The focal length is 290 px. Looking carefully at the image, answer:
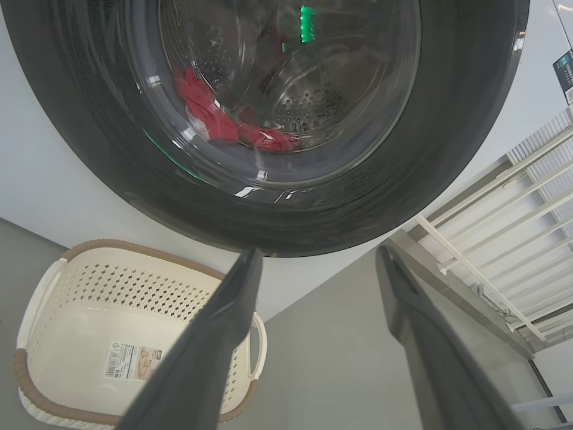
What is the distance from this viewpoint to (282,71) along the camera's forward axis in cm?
40.3

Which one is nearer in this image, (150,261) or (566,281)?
(150,261)

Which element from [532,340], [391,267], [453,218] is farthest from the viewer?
[532,340]

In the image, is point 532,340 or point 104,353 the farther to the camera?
point 532,340

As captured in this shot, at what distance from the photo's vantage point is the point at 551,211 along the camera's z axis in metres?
1.550

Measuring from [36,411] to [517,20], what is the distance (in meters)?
0.598

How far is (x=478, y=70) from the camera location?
284mm

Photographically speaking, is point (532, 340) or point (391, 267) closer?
point (391, 267)

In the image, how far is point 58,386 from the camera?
414 millimetres

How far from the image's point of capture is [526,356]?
91.92 inches

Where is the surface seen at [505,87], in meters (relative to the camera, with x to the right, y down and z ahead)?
(0.236, -0.139, 0.291)

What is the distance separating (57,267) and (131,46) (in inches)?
11.07

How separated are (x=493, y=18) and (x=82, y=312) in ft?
2.217

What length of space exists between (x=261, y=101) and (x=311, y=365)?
64.3cm

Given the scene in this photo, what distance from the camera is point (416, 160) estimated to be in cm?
35.2

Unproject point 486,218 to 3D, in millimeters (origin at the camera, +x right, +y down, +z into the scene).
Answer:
(1193, 19, 1608)

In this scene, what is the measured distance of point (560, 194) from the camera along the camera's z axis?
1.456 metres

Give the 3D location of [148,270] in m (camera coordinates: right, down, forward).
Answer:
(-0.226, 0.093, 0.502)

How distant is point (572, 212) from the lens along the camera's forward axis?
1543 mm

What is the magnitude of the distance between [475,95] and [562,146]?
1560mm

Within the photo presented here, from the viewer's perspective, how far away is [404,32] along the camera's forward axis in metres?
0.299

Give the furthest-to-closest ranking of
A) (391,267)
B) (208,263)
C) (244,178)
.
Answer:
(208,263) > (244,178) > (391,267)

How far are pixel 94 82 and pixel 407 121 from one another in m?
0.350
